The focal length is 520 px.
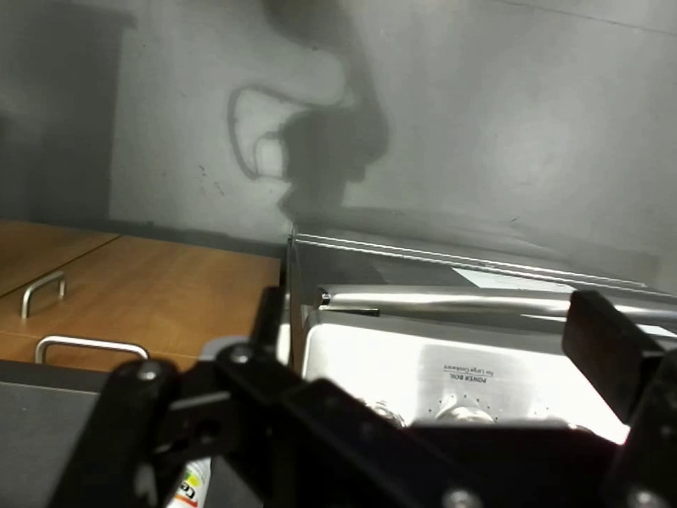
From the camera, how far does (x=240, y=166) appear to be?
47.60 inches

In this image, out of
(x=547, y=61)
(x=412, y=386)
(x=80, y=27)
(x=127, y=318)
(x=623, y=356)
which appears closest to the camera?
(x=623, y=356)

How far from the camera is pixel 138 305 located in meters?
0.70

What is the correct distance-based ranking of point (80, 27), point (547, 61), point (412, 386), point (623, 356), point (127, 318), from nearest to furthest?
point (623, 356) < point (412, 386) < point (127, 318) < point (80, 27) < point (547, 61)

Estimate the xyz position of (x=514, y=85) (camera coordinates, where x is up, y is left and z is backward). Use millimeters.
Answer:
(398, -416, -1228)

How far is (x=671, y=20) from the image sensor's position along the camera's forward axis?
1220mm

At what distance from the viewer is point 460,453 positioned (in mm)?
89

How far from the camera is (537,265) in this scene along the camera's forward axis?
1248mm

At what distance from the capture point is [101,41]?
3.660 ft

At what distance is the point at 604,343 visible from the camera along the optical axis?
14.1cm

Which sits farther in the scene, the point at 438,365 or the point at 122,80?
the point at 122,80

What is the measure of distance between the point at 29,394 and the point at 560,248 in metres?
1.24

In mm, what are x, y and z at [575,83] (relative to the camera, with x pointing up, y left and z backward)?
(406, -564, -1239)

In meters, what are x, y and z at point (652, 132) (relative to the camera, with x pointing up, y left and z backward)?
(0.298, -0.773, -1.281)

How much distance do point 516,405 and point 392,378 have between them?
92mm

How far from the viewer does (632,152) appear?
128.8 cm

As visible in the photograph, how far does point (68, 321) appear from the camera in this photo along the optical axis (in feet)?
1.97

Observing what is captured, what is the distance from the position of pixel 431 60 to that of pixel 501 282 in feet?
1.99

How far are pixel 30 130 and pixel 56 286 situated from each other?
0.63 metres

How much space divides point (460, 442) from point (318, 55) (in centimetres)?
118.2

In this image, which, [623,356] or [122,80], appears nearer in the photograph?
[623,356]

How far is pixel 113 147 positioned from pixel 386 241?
0.65m

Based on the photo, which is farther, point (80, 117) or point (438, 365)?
point (80, 117)
